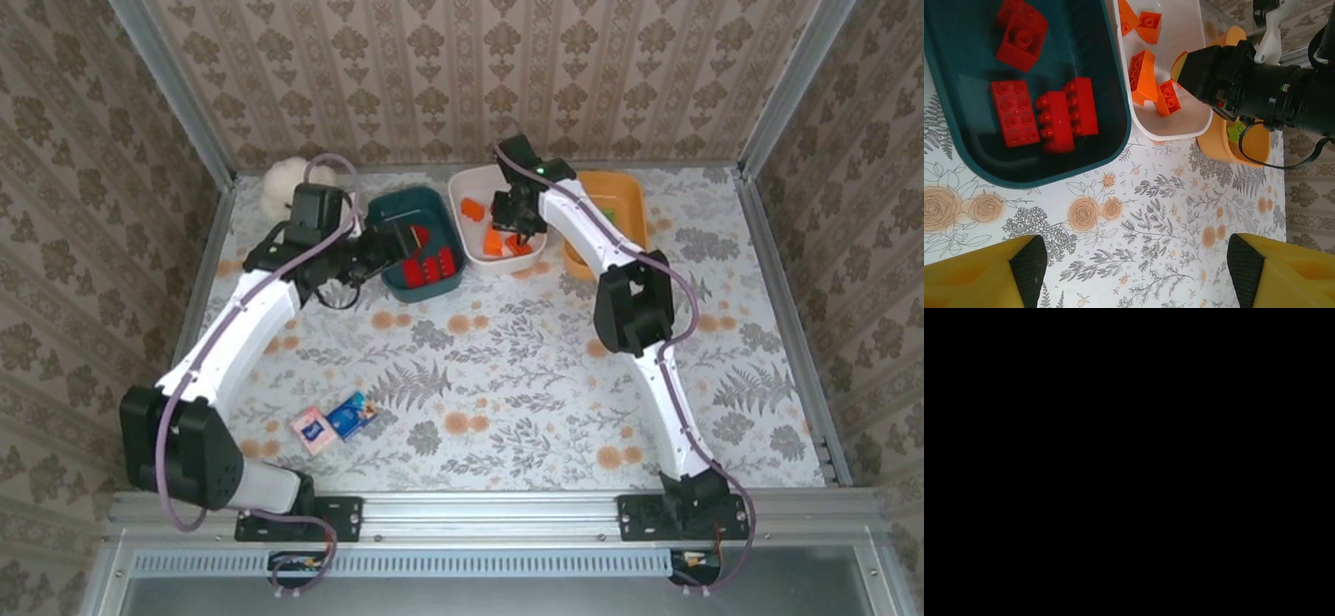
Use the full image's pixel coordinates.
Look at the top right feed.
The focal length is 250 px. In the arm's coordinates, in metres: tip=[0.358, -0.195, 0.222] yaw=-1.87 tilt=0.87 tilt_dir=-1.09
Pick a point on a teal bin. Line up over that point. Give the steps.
Teal bin: at (963, 147)
Where the gripper would land: (1006, 208)
Error right in the picture ≈ -0.046 m
Error up in the picture ≈ 0.050 m
Picture right, in the arm's axes = (cos(yaw), sin(yaw)) = (cos(-1.87), sin(-1.87)) = (-0.295, -0.956)
Picture up, in the arm's axes = (-sin(yaw), cos(yaw)) = (0.956, -0.295)
Move = error right * picture right + error up * picture up = -0.046 * (-0.295, -0.956) + 0.050 * (0.956, -0.295) = (0.061, 0.029) m
Goal = tip + move = (0.358, -0.195) + (0.061, 0.029) = (0.419, -0.166) m
Length of the move = sqrt(0.061^2 + 0.029^2) = 0.068 m
Lined up before the move (within 0.02 m)? 0.068 >= 0.02, so no
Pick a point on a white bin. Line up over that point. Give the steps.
White bin: at (1187, 26)
Where the gripper would land: (1006, 208)
Error right in the picture ≈ 0.243 m
Error up in the picture ≈ 0.270 m
Picture right, in the arm's axes = (cos(yaw), sin(yaw)) = (cos(-1.87), sin(-1.87)) = (-0.295, -0.956)
Picture up, in the arm's axes = (-sin(yaw), cos(yaw)) = (0.956, -0.295)
Move = error right * picture right + error up * picture up = 0.243 * (-0.295, -0.956) + 0.270 * (0.956, -0.295) = (0.186, -0.312) m
Goal = tip + move = (0.358, -0.195) + (0.186, -0.312) = (0.544, -0.507) m
Length of the move = sqrt(0.186^2 + (-0.312)^2) = 0.363 m
Lined up before the move (within 0.02 m)? 0.363 >= 0.02, so no
